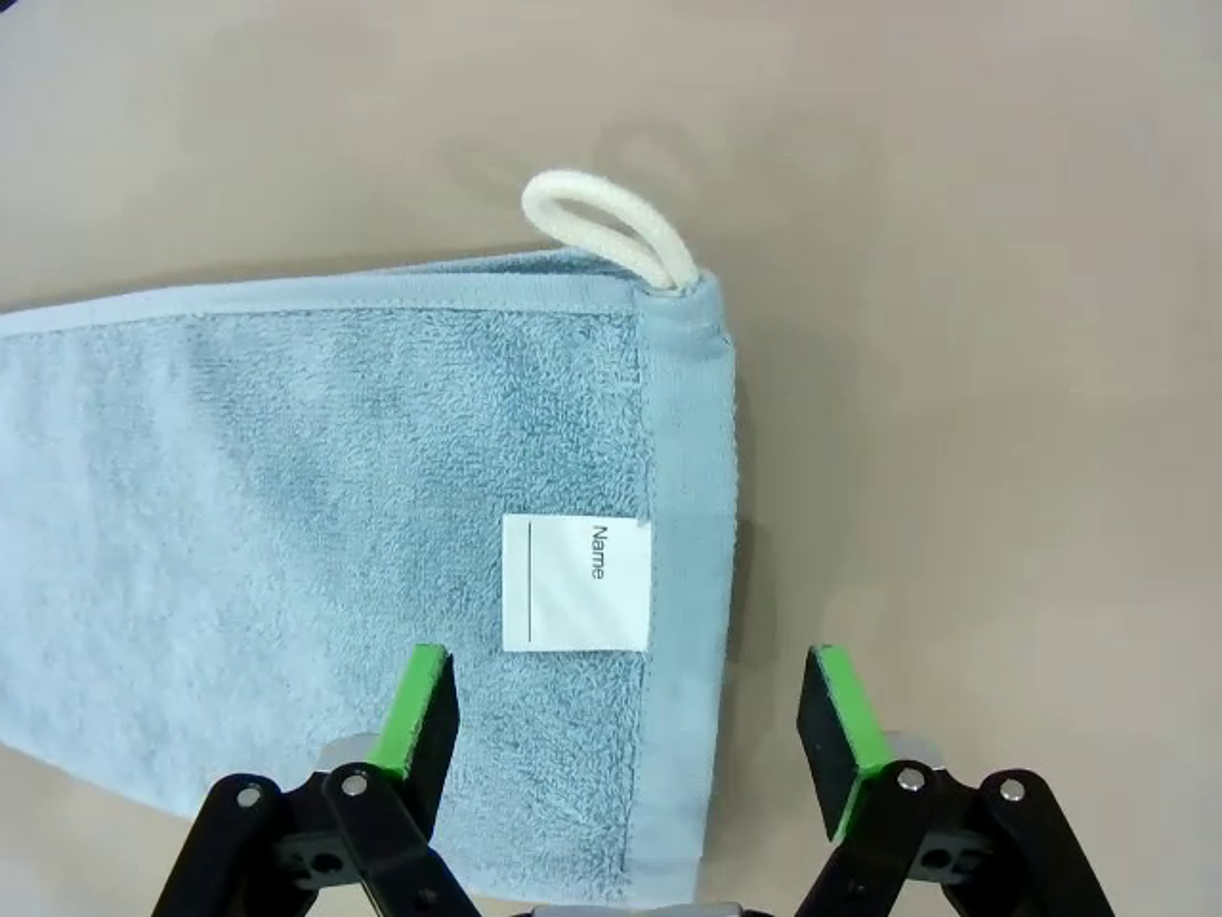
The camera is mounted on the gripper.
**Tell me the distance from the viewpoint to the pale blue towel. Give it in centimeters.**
16.4 cm.

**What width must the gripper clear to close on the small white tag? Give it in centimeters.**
3.4 cm.

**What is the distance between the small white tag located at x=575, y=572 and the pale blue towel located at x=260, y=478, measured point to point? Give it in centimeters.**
8.6 cm.

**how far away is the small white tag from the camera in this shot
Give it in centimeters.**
15.5 cm.

